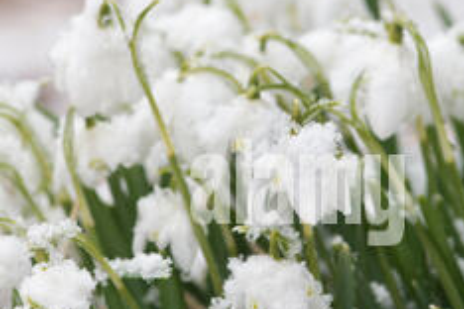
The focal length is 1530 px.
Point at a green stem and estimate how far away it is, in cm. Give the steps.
Position in the image: (171, 151)
Edges: (116, 6), (217, 294)
Apparent size = √((217 - 116)² + (294 - 6)²) = 305 px
Physical size ≈ 7.1 cm
Depth = focal length · physical size / apparent size = 1530 · 7.1 / 305 = 35.6 cm
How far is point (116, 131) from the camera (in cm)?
36.8
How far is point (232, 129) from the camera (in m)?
0.340
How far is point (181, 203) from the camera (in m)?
0.361
